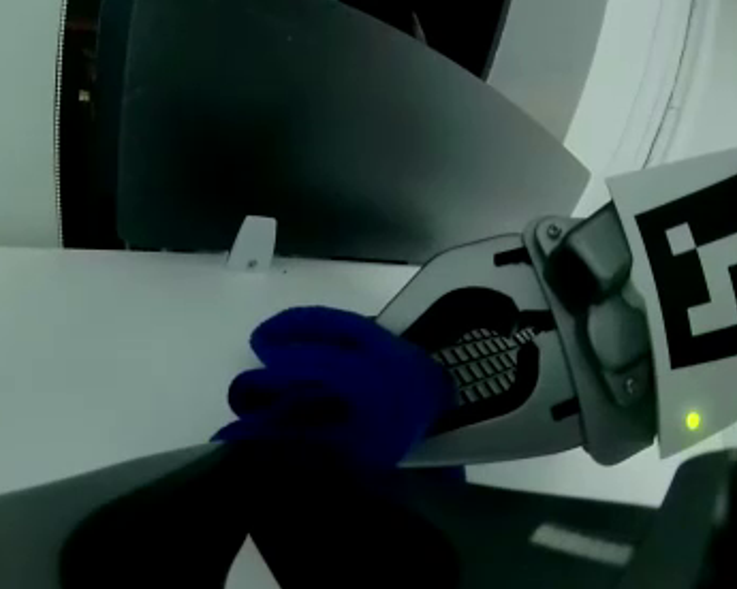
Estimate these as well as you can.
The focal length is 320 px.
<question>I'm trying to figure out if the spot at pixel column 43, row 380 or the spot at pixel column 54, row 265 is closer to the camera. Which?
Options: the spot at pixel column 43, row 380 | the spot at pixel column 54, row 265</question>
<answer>the spot at pixel column 43, row 380</answer>
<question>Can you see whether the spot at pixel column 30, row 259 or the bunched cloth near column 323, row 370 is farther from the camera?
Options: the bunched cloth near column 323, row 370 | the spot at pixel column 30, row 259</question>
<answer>the spot at pixel column 30, row 259</answer>
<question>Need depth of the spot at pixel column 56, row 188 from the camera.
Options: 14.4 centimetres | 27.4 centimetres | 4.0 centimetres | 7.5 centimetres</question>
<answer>27.4 centimetres</answer>
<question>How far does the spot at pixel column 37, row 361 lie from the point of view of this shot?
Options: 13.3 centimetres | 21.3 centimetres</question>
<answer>13.3 centimetres</answer>
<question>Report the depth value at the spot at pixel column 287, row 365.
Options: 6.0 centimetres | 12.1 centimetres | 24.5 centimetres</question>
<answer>12.1 centimetres</answer>
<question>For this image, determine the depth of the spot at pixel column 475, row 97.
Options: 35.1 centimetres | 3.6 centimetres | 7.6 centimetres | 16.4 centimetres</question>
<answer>35.1 centimetres</answer>
